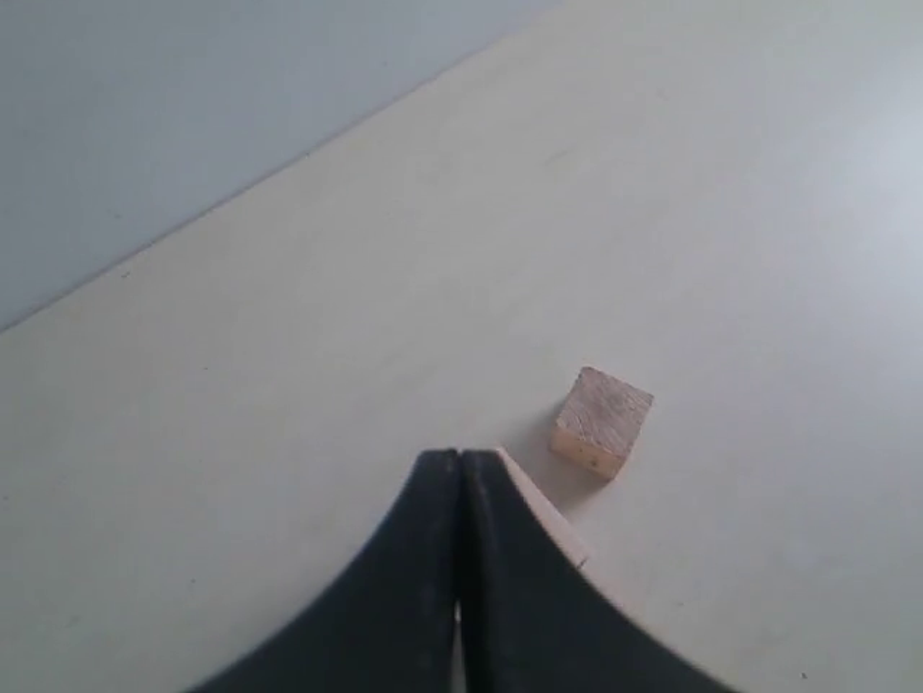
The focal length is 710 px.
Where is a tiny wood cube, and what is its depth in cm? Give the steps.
Pixel: (597, 426)
Opposite edges: (580, 463), (619, 379)
Size in pixels = √((619 - 580)² + (463 - 379)²) = 93 px
Physical size ≈ 6.2 cm
Depth = focal length × physical size / size in pixels = 710 × 6.2 / 93 = 47.3 cm
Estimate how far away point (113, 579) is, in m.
0.462
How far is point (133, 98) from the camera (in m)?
0.470
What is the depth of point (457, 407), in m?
0.511
